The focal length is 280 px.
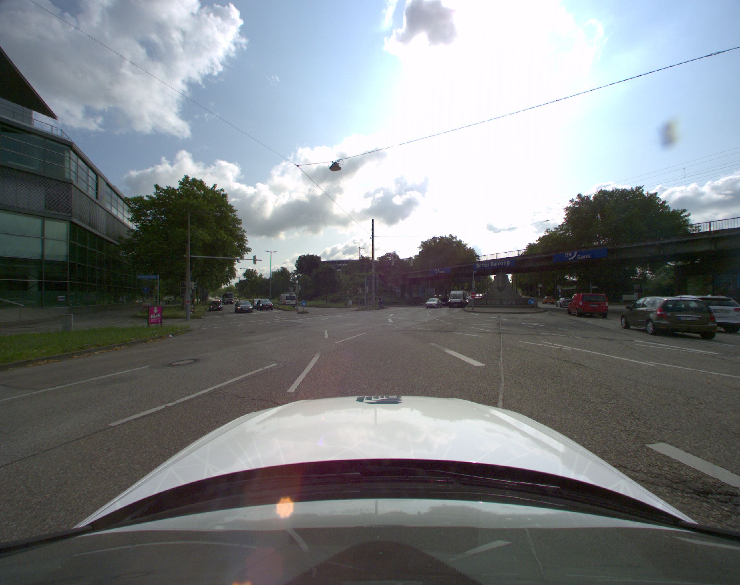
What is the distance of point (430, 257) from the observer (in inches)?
3146

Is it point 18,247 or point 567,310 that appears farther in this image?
point 567,310

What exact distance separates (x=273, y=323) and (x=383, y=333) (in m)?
14.7

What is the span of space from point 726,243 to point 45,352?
41875mm

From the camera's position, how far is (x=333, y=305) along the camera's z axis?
5942cm

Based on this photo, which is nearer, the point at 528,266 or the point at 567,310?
the point at 567,310

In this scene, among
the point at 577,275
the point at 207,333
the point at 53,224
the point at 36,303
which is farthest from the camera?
the point at 36,303

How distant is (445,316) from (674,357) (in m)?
20.3

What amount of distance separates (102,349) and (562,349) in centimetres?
1636

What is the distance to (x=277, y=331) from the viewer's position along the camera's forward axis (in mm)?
17484

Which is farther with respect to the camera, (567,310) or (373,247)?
(373,247)

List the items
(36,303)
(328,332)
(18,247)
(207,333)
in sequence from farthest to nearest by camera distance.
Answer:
(36,303), (207,333), (328,332), (18,247)

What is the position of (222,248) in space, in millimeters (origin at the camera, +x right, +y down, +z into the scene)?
(-17930, -4856, 32571)

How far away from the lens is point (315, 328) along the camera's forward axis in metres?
18.8

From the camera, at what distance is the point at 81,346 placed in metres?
11.9

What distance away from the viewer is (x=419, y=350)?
844 cm

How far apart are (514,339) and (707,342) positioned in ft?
23.4

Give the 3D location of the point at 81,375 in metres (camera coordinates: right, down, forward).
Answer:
(-8.03, 2.27, 7.57)

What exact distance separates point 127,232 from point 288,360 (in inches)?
2031

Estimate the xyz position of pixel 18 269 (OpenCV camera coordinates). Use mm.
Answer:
(-11185, -653, 8685)

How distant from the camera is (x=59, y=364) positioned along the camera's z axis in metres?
8.49

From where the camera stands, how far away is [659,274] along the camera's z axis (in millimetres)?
38949

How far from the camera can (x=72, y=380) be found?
7079 mm
